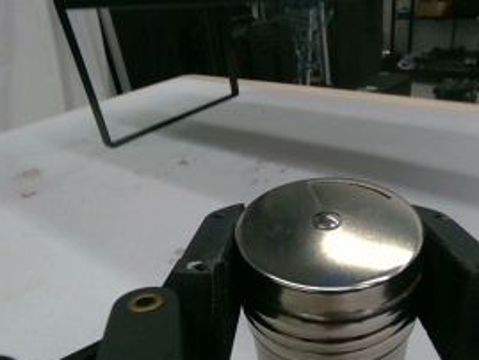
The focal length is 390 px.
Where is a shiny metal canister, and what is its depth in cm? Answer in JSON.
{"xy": [328, 294], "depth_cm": 6.9}
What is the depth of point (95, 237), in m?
0.28
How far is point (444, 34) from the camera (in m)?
2.94
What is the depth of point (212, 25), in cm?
135.9
